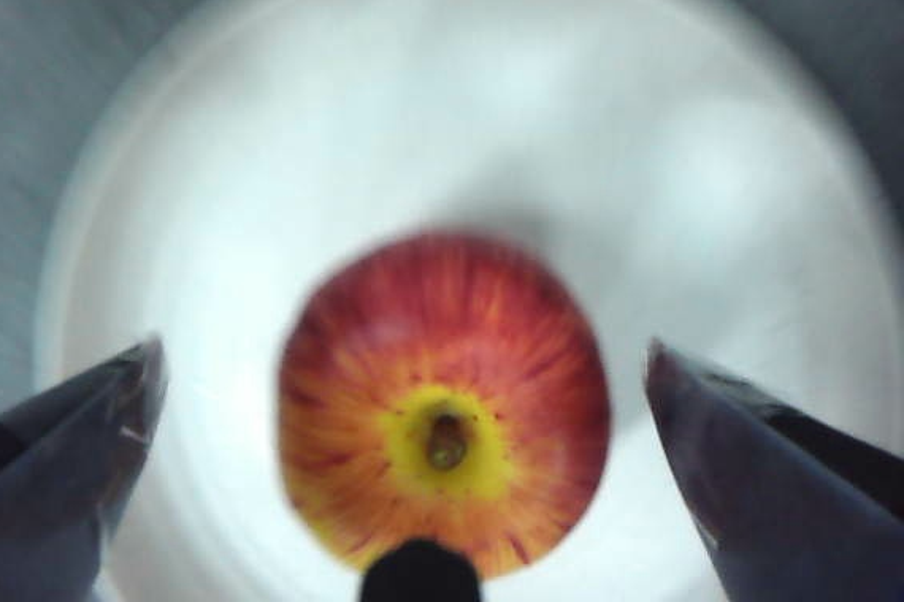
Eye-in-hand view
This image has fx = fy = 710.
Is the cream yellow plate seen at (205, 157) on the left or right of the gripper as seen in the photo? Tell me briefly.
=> Left for the cream yellow plate seen at (205, 157).
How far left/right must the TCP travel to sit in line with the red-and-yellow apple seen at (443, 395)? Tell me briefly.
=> Estimate: 6 mm to the right.
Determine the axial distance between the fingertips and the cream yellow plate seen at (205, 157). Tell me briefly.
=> 73 mm ahead.
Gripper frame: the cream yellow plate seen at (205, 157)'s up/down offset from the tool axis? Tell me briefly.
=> Looks like 18 mm up.
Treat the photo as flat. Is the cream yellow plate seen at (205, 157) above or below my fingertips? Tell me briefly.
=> The cream yellow plate seen at (205, 157) appears above the fingertips in the photo.
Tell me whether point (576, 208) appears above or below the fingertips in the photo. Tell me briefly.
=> In the photo, point (576, 208) is above the fingertips.
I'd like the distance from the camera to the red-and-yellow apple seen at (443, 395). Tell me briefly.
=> Roughly 123 mm.
